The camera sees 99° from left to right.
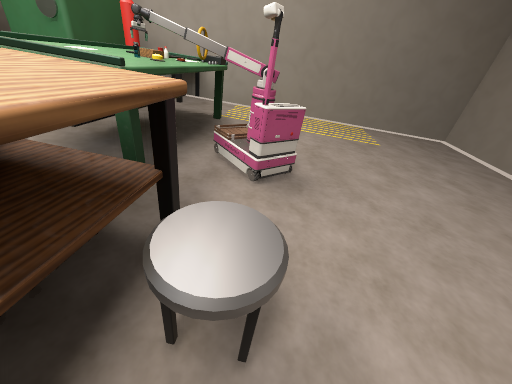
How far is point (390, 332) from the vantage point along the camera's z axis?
3.417 feet

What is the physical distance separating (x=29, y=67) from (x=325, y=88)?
5170mm

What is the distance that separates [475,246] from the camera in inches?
68.27

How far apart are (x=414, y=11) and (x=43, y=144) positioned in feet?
19.589

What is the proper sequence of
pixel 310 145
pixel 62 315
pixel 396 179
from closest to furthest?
pixel 62 315, pixel 396 179, pixel 310 145

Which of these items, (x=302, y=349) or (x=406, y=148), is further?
(x=406, y=148)

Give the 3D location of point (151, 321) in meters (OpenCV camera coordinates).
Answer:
(-0.448, 0.556, 0.932)

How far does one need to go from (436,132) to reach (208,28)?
567.3 centimetres

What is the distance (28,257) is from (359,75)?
5719 millimetres

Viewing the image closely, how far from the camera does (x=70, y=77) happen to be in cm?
74.3

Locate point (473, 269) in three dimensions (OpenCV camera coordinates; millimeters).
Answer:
(1503, 536, 1502)

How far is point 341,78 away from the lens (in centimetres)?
480.7

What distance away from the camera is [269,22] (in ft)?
14.775

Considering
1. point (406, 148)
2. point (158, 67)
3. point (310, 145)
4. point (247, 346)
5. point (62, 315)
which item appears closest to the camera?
point (247, 346)

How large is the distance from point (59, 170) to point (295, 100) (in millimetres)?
4962

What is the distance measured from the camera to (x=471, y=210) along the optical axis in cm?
226.4

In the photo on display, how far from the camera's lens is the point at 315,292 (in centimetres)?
116.8

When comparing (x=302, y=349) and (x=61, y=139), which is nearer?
(x=302, y=349)

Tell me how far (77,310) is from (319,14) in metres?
5.648

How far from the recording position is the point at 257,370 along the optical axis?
83.9cm

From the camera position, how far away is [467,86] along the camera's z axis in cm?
454.2

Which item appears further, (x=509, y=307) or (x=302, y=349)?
(x=509, y=307)

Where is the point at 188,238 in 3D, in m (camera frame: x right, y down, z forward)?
(-0.203, 0.140, 0.654)
